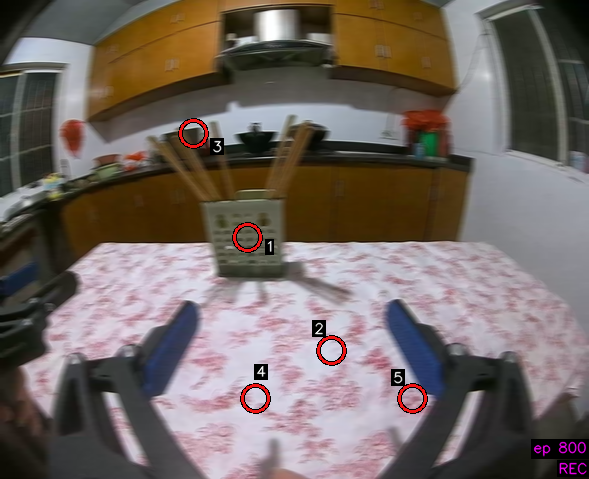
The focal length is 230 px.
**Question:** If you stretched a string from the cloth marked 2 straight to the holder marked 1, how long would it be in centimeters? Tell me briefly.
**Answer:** Close to 22.2 cm.

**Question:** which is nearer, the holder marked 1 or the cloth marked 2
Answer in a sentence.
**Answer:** The cloth is the nearer one.

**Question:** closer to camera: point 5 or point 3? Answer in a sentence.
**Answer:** That's point 5.

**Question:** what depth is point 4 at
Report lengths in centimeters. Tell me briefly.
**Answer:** Approximately 19.0 cm.

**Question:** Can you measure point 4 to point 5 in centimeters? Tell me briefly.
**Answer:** Approximately 16.7 cm.

